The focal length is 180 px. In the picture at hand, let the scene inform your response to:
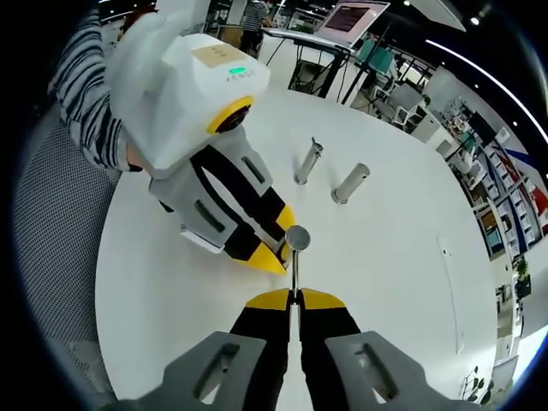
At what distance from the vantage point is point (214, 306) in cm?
14.1

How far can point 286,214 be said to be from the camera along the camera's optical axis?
0.156m

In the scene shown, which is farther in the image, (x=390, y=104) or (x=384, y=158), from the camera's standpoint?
(x=390, y=104)

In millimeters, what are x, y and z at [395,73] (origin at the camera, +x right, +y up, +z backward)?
(2339, 2908, -2493)

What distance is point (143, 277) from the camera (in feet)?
0.422

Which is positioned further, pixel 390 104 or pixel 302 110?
pixel 390 104

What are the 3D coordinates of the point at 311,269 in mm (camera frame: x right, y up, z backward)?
(28, -65, -187)

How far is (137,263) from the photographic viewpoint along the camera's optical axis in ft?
0.435

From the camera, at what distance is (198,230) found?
10.6cm

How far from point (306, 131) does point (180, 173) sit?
28.1 centimetres

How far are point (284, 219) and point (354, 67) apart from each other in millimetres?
2104

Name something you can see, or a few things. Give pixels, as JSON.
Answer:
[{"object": "cotter pin", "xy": [293, 270]}]

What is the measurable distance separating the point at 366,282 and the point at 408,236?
14.0cm

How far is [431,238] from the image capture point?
282mm

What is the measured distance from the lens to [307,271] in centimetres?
18.5

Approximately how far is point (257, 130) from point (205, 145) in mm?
199

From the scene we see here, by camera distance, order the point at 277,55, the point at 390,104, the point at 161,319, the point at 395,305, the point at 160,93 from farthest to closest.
1. the point at 390,104
2. the point at 277,55
3. the point at 395,305
4. the point at 161,319
5. the point at 160,93

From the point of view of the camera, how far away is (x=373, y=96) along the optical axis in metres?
2.029
